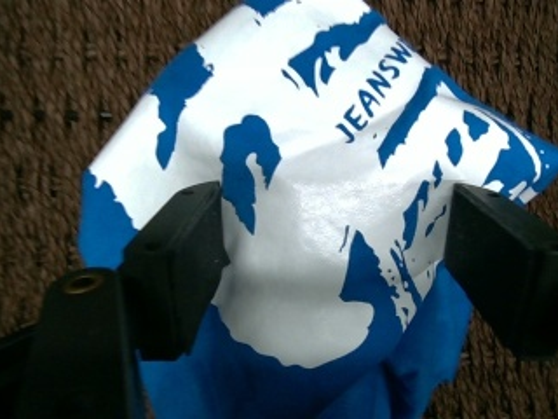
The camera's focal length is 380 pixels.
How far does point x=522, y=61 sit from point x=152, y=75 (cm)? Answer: About 16 centimetres, straight-line.
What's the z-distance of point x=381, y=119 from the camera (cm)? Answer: Roughly 10 centimetres from the viewpoint.
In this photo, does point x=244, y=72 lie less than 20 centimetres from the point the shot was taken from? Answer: Yes
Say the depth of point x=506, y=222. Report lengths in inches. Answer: I'd estimate 3 inches.
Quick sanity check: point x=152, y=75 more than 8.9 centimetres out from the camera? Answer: Yes
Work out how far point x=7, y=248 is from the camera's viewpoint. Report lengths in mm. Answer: The camera is 150 millimetres from point x=7, y=248.
